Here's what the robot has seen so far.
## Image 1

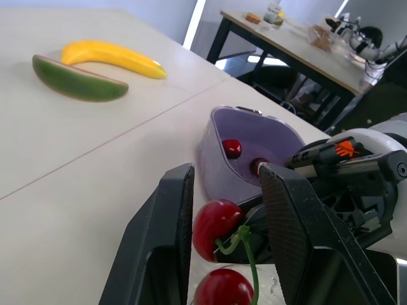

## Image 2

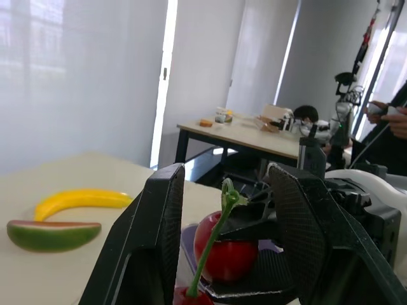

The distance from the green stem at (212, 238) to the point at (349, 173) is 4.7 inches.
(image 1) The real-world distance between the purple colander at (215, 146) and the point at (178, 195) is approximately 9.0 inches.
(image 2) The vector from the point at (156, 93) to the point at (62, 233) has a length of 39.6 inches.
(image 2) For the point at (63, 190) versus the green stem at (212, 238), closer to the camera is the green stem at (212, 238).
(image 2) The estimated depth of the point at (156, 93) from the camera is 51.0 inches.
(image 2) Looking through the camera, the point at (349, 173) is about 6.6 inches away.
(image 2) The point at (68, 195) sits 19.3 inches from the camera.
